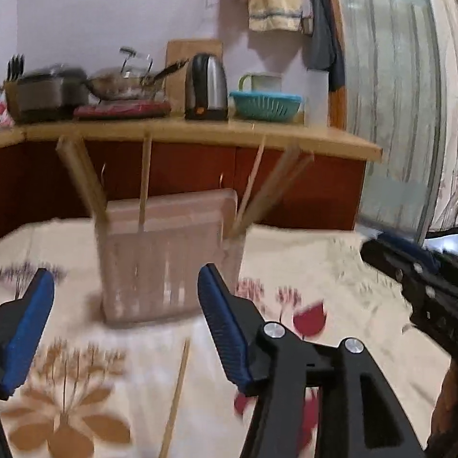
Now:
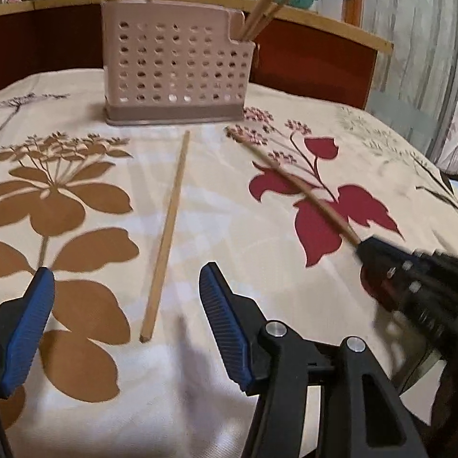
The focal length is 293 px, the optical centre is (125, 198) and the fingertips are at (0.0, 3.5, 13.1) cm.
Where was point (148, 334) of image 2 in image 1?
out of view
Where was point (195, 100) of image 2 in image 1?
[188, 303]
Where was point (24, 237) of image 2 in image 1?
out of view
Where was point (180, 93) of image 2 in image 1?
[174, 299]
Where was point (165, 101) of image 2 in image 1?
[159, 310]
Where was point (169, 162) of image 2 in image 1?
[165, 383]
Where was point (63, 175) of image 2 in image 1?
[70, 401]
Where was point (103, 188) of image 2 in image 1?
[106, 419]
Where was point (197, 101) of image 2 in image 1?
[191, 303]
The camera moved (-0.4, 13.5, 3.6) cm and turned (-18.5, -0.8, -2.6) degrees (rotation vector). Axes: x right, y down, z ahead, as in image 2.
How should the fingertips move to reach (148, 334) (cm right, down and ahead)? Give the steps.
Same point in image 1: out of view, so can't triangulate
Estimated depth: about 13.9 cm
Right of the camera: about 1.2 cm
Down from the camera: about 7.0 cm
Offset = (right, down, depth) - fingertips = (1.2, 7.0, 13.9) - (0.0, 3.5, 13.1) = (1.2, 3.5, 0.8) cm
Between the fingers? no
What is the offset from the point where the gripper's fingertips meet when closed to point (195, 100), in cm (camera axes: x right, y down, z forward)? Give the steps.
Same point in image 1: (188, 303)
Lens distortion: too large to triangulate
Estimated depth: about 32.7 cm
Right of the camera: about 8.3 cm
Down from the camera: about -11.6 cm
Offset = (right, down, depth) - fingertips = (8.3, -11.6, 32.7) - (0.0, 3.5, 13.1) = (8.3, -15.1, 19.6) cm
Between the fingers? no
